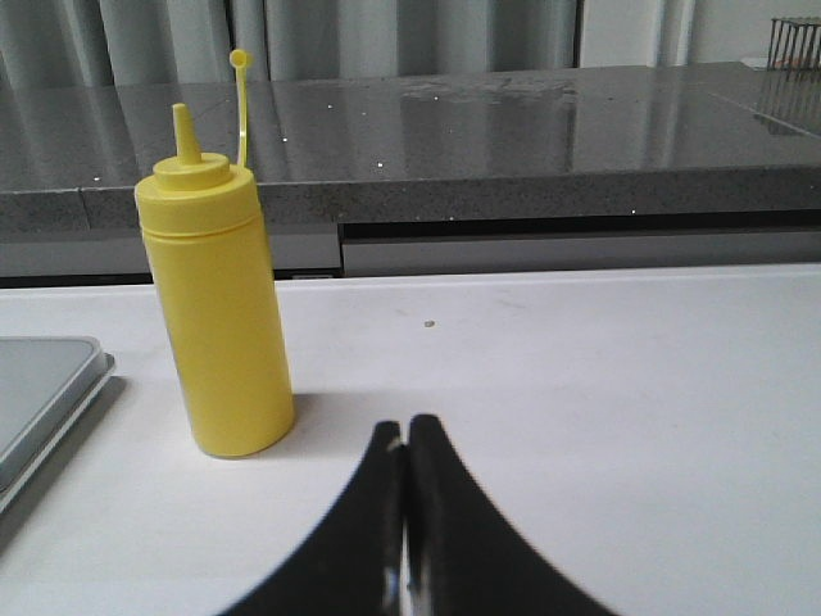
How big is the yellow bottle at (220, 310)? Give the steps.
Actual size ≈ 19.5 cm
Opposite edges: (177, 104), (250, 452)
Size in pixels = √((250 − 177)² + (452 − 104)²) = 356 px
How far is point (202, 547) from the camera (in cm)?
31.4
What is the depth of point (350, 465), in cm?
35.9
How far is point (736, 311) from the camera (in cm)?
49.0
